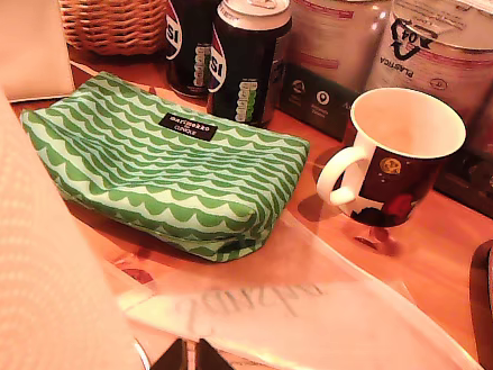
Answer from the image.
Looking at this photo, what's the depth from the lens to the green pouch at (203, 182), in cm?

37.2 centimetres

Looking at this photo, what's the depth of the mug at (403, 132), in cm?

40.6 centimetres

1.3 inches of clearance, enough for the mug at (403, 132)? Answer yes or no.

no

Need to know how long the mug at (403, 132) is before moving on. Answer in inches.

4.3 inches

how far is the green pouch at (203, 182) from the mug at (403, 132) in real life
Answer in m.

0.170 metres

